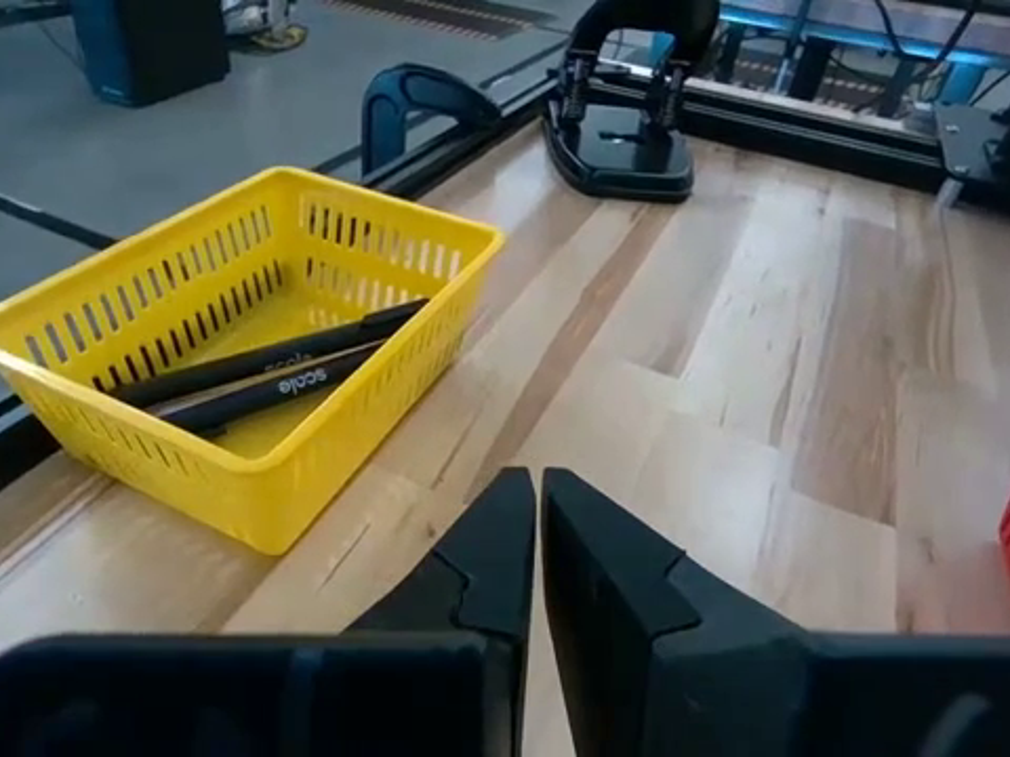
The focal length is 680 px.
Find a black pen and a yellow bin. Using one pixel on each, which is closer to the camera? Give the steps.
Black pen: at (291, 354), depth ≈ 25.6 cm
Yellow bin: at (304, 251), depth ≈ 30.9 cm
Depths: 25.6 < 30.9
Answer: black pen
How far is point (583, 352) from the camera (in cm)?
30.9
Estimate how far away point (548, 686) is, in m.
0.187
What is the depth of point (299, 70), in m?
3.395
